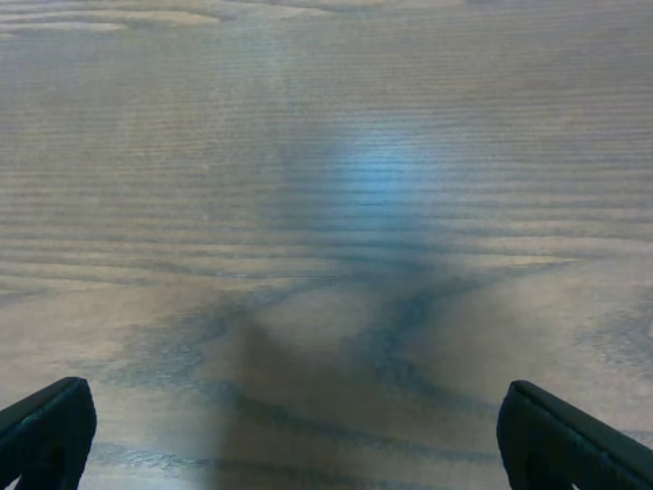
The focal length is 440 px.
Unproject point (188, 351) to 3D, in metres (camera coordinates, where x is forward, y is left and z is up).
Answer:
(0.195, 0.063, -0.048)

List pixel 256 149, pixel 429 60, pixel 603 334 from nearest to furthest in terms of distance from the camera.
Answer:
pixel 603 334, pixel 256 149, pixel 429 60

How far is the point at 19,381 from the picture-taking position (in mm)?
188

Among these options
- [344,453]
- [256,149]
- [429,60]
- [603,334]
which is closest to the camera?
[344,453]

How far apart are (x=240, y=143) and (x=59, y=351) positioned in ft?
0.46

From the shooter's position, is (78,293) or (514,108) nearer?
(78,293)

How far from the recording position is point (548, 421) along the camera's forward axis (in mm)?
80

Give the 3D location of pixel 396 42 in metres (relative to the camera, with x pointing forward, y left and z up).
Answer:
(0.277, -0.042, 0.125)

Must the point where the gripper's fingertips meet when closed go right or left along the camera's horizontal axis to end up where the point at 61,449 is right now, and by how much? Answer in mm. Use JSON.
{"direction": "left", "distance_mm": 42}

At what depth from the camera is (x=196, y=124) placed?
24.8cm

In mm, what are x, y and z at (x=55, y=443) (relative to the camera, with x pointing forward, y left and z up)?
(78, 51, -37)

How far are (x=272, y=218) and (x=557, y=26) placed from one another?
21.7cm

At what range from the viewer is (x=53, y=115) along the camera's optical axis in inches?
9.86

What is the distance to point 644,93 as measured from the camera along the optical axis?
0.856ft

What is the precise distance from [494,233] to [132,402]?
0.19 meters

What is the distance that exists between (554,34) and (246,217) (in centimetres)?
22.0

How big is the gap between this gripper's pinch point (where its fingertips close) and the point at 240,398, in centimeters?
10.3

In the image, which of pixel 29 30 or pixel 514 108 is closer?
pixel 514 108

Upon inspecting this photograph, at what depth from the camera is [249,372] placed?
19.2cm

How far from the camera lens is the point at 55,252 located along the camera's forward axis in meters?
0.21

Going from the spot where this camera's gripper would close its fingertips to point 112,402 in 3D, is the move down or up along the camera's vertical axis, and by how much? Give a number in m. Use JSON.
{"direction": "down", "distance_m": 0.035}

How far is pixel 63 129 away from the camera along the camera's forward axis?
0.807ft

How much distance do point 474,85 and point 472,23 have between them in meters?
0.05

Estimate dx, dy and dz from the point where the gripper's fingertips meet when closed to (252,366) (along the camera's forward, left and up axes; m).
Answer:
(0.099, 0.025, -0.020)

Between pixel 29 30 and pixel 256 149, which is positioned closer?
pixel 256 149

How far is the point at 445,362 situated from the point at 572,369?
53mm

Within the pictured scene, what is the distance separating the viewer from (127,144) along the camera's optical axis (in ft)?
0.79
